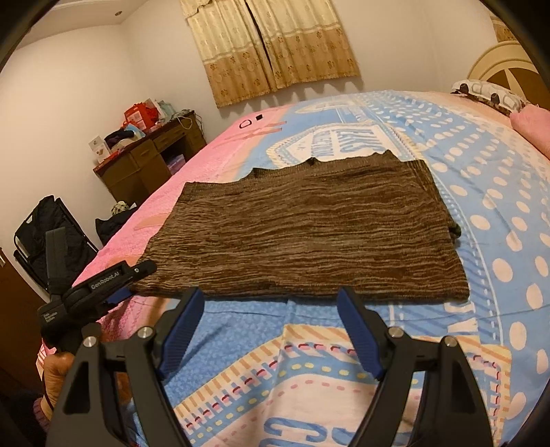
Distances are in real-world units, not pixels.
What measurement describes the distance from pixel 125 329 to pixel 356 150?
48.3 centimetres

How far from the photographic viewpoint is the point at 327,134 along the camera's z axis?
18.70 inches

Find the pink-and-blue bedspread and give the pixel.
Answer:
(498, 206)

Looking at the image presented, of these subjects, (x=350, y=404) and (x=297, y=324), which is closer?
(x=350, y=404)

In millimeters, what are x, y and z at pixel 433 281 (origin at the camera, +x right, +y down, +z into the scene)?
(140, 39, 133)

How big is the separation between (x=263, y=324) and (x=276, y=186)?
0.715ft

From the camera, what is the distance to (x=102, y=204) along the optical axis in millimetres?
1486

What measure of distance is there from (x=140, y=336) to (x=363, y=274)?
16.8 cm

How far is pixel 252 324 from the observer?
7.04 inches

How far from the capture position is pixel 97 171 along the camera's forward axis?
1.372 meters

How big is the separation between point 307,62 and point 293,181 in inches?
75.78

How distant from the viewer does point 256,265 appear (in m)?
0.212

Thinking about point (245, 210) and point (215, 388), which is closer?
point (215, 388)

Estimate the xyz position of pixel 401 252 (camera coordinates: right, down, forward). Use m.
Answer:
(0.125, 0.016, 0.168)

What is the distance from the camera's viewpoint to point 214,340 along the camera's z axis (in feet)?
0.580

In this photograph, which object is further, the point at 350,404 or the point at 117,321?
the point at 117,321

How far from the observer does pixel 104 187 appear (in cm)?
149.9

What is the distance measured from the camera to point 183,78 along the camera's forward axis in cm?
173.2
